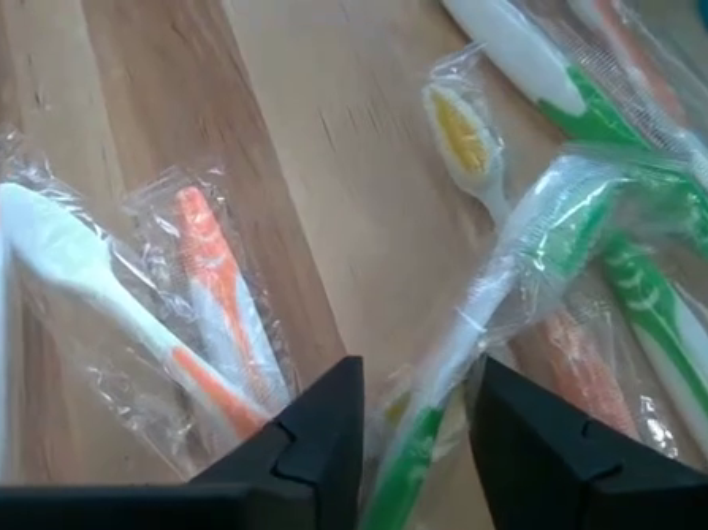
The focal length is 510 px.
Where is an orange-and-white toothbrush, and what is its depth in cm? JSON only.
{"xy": [230, 325], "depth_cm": 12.6}
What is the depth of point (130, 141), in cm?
14.9
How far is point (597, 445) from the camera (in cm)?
6.6
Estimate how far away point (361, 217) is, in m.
0.136
